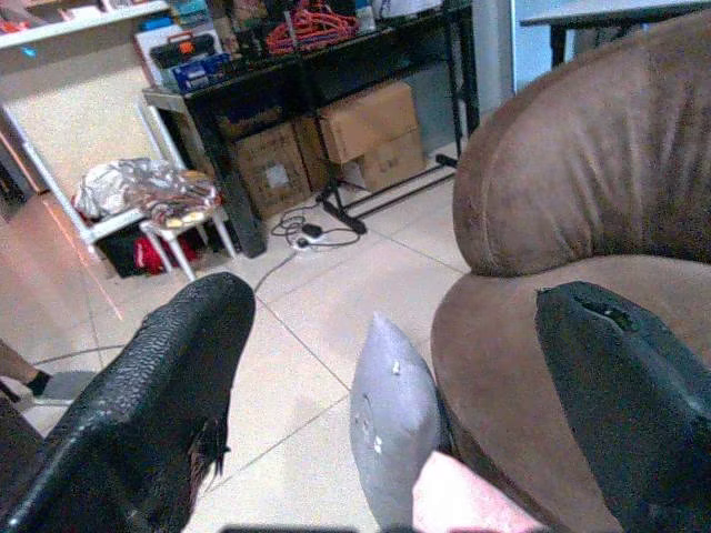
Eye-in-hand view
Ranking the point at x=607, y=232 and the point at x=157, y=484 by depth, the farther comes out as the point at x=607, y=232.
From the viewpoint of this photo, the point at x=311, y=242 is 184.5 centimeters away.
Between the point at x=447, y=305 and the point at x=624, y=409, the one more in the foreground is the point at x=624, y=409.
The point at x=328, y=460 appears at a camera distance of 102.0 centimeters.
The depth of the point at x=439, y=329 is 76.8 centimeters.
